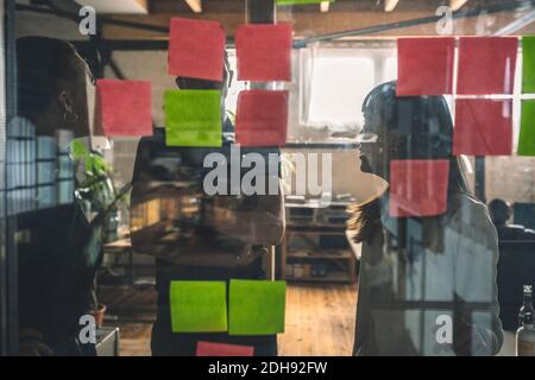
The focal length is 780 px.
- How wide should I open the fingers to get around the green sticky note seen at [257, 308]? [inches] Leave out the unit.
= 3.0
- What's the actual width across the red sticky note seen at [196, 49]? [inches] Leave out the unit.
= 3.1
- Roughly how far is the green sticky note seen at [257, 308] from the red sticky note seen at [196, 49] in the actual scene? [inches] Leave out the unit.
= 13.6
